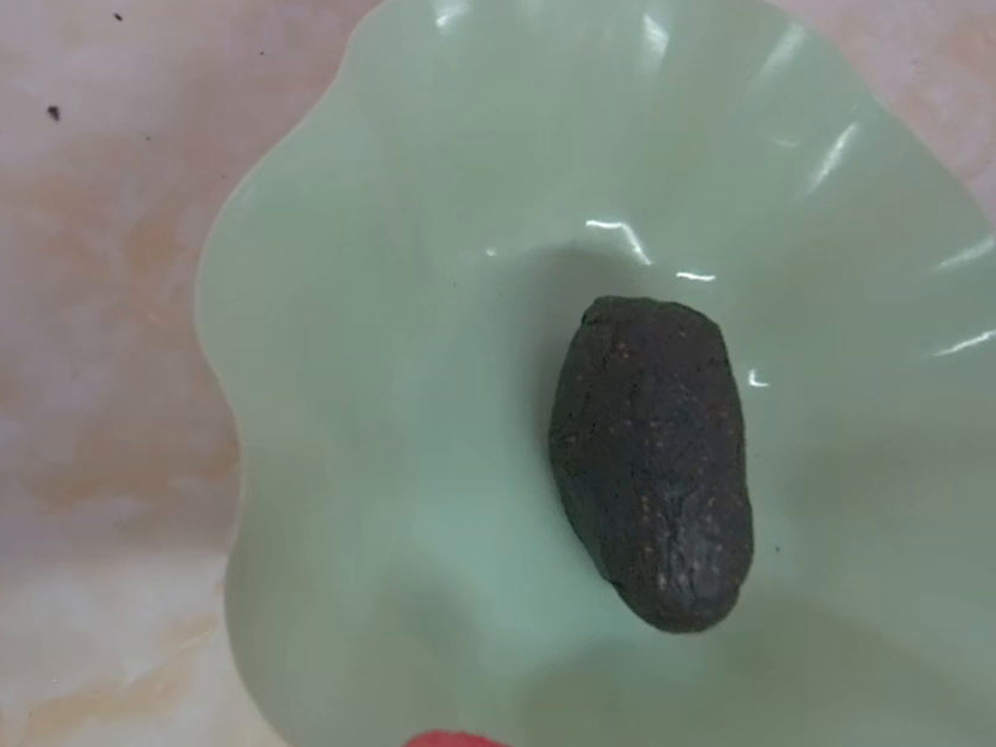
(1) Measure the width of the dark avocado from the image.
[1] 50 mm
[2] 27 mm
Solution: 1
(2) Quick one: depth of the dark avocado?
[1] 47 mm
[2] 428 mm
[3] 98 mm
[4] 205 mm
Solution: 4
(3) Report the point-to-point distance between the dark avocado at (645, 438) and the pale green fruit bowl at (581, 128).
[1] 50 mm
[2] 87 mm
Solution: 2
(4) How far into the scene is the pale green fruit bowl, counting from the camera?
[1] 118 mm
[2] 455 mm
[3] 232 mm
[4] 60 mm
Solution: 3
